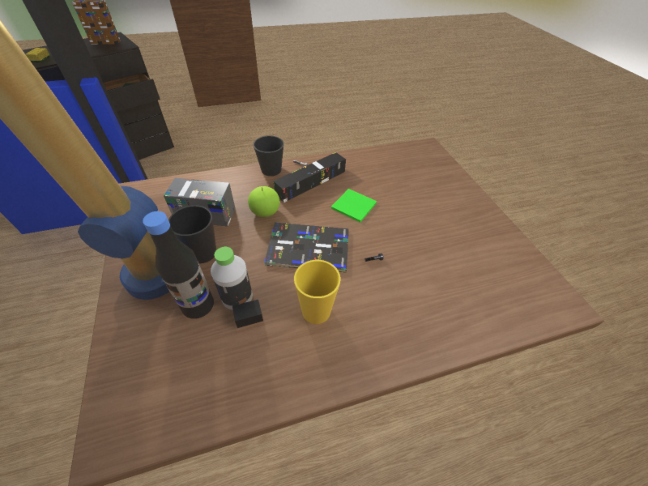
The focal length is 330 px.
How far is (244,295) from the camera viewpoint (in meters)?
0.602

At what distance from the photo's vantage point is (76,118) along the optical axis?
1.538 meters

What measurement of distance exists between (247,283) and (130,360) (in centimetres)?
22.9

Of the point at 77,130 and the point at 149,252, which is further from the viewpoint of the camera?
the point at 149,252

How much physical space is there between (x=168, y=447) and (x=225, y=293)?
0.777ft

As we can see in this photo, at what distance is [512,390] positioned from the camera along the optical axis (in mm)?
1421

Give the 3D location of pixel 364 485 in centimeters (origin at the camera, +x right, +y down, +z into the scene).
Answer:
(14.4, 87.4, 118.6)

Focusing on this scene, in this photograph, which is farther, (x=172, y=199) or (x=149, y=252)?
(x=172, y=199)

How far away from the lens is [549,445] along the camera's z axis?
1.289 metres

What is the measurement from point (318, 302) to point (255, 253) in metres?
0.240

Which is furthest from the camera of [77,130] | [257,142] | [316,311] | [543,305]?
[257,142]

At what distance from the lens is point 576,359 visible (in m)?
1.521

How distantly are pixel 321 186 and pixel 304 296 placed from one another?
414 mm

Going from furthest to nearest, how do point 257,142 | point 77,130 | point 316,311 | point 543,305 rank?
1. point 257,142
2. point 543,305
3. point 316,311
4. point 77,130

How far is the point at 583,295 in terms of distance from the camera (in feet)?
5.753

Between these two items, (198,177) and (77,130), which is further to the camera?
(198,177)

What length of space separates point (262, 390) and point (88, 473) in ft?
0.822

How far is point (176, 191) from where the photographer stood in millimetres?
718

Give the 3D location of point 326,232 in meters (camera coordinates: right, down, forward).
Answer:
(0.006, -0.025, 0.748)

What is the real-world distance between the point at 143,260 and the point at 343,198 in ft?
1.526

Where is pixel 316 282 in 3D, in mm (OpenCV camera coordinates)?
(-14, 72, 605)

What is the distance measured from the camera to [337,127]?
9.114 feet

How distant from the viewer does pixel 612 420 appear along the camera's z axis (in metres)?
1.354
